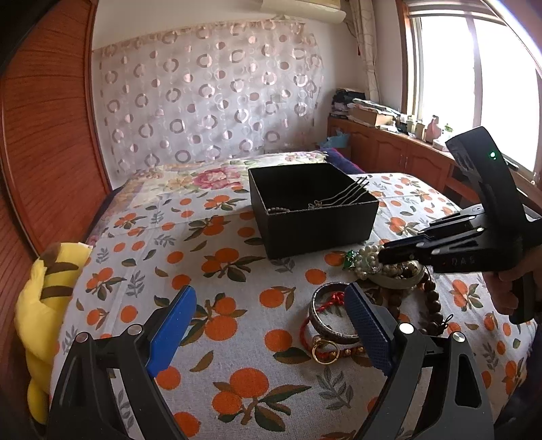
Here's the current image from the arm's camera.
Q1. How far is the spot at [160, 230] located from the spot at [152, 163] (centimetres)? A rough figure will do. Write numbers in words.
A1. one hundred ninety-seven centimetres

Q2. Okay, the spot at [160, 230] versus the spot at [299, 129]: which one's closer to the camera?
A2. the spot at [160, 230]

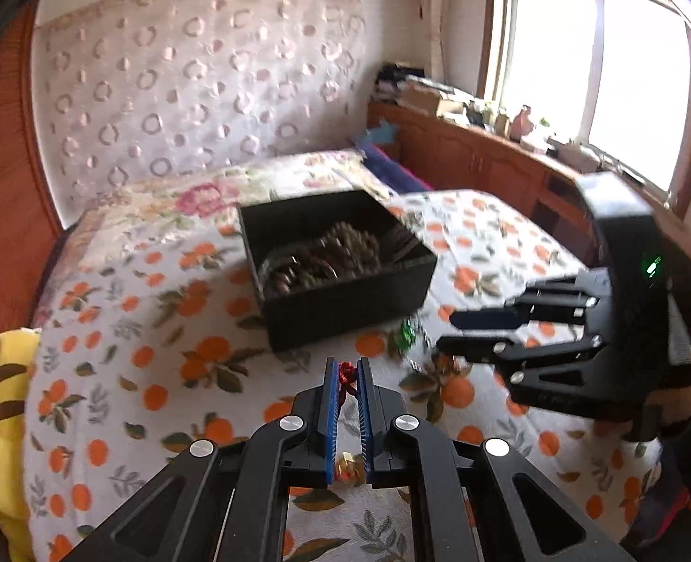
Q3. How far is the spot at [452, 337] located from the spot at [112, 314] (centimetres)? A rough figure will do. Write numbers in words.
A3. thirty centimetres

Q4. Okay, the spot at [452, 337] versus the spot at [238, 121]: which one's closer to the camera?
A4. the spot at [452, 337]

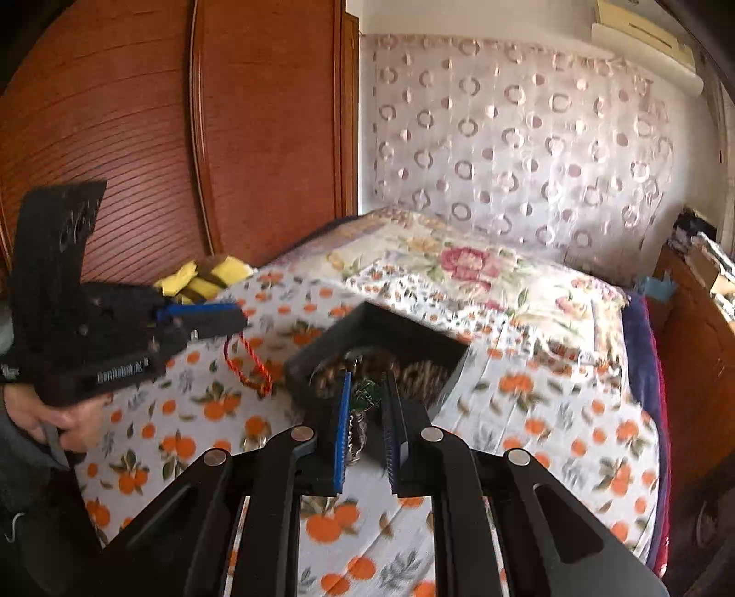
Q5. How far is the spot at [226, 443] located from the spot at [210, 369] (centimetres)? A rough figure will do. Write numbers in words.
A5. eleven centimetres

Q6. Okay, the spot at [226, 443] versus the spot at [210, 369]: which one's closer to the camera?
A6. the spot at [226, 443]

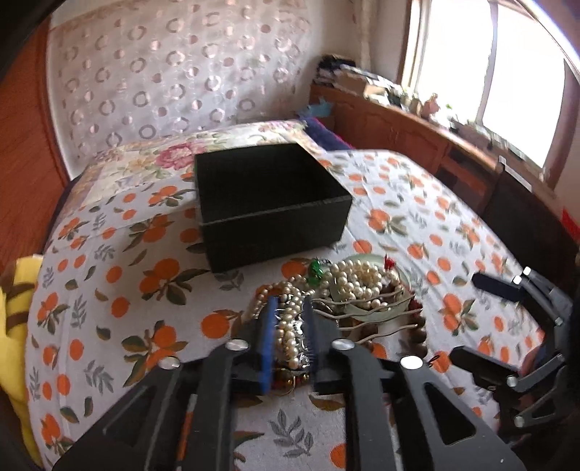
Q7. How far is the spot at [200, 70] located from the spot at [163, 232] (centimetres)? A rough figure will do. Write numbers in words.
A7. one hundred ninety-two centimetres

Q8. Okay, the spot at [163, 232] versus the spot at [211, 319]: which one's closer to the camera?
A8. the spot at [211, 319]

